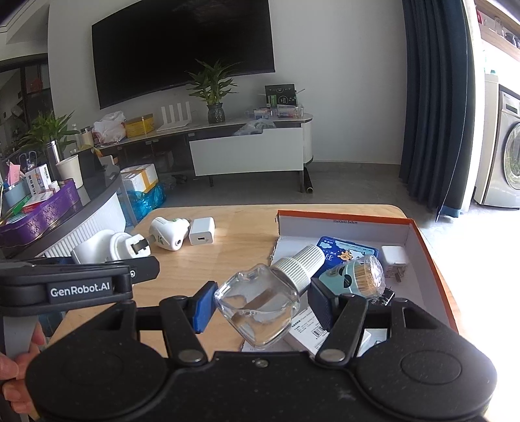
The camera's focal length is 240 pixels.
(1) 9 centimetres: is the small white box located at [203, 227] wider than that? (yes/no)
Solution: No
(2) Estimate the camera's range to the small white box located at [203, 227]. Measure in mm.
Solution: 406 millimetres
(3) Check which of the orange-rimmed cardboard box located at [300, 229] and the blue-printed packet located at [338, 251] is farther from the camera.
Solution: The orange-rimmed cardboard box
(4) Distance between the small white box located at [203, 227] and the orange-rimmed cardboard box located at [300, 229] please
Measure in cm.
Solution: 16.3 centimetres
